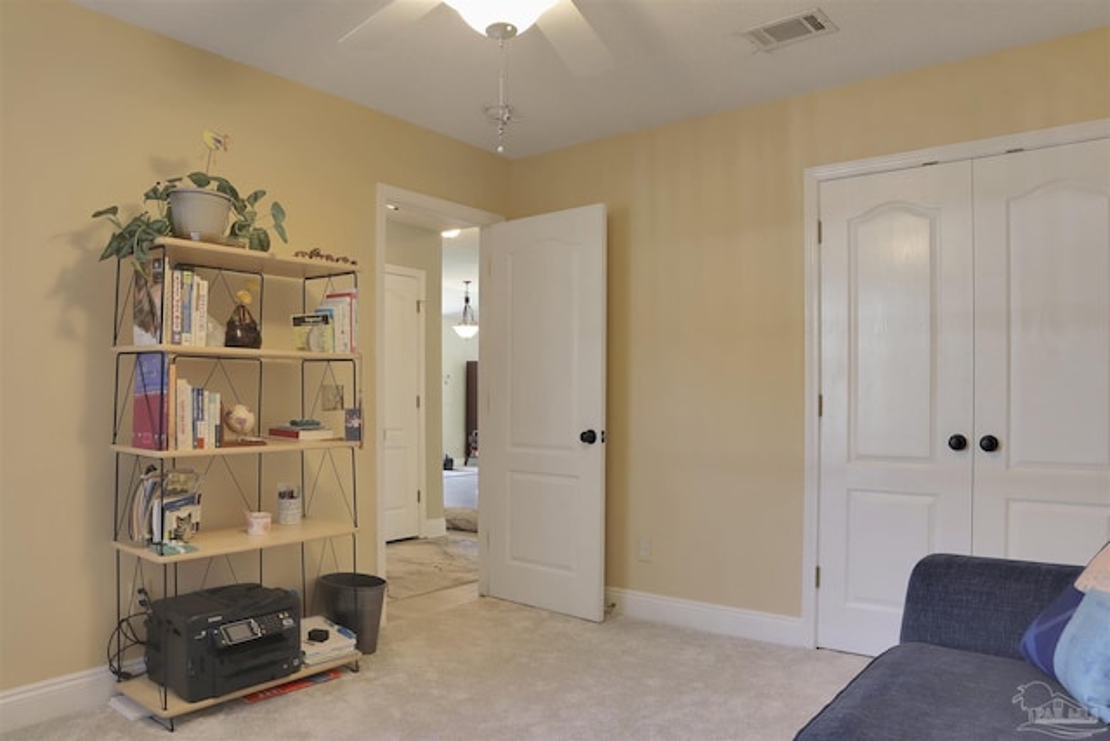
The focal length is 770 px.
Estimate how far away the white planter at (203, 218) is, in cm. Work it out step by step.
Edge pixels: (168, 210), (232, 210)
Physical size ≈ 22.6 cm
Size in pixels = 232 - 168 = 64 px
Distance from the camera = focal length * physical size / size in pixels = 770 * 22.6 / 64 = 271.9 cm
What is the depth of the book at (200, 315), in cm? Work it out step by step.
Edge pixels: (202, 278), (199, 346)
Physical size ≈ 24.2 cm
Size in pixels = sqrt((202 - 199)^2 + (346 - 278)^2) = 68 px
Distance from the camera = focal length * physical size / size in pixels = 770 * 24.2 / 68 = 274.0 cm
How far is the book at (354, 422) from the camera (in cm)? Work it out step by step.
Edge pixels: (353, 407), (353, 441)
Physical size ≈ 14.5 cm
Size in pixels = 441 - 407 = 34 px
Distance from the camera = focal length * physical size / size in pixels = 770 * 14.5 / 34 = 328.4 cm
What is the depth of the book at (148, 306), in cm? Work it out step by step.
Edge pixels: (149, 257), (146, 344)
Physical size ≈ 30.3 cm
Size in pixels = sqrt((149 - 146)^2 + (344 - 257)^2) = 87 px
Distance from the camera = focal length * physical size / size in pixels = 770 * 30.3 / 87 = 268.2 cm
